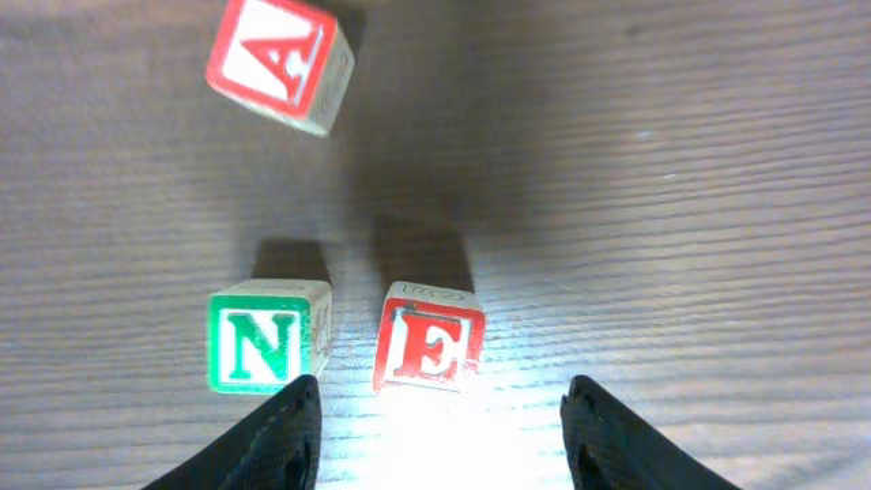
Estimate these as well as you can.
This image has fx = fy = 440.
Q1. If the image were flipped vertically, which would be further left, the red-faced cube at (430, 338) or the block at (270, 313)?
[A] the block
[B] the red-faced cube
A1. A

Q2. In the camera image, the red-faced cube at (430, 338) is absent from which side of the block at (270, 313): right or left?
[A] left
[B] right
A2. A

